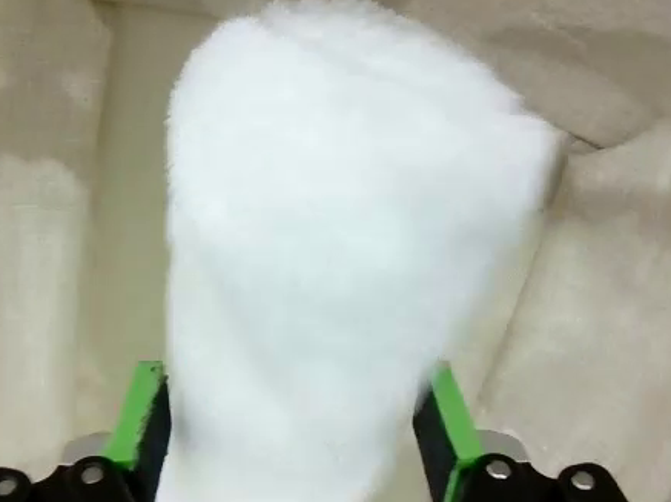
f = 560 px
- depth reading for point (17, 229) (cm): 16.4
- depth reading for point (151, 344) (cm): 22.9
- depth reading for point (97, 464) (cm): 9.8
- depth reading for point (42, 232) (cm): 18.0
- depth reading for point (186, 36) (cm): 18.6
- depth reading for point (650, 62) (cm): 13.1
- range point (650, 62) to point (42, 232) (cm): 20.3
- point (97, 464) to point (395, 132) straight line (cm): 9.8
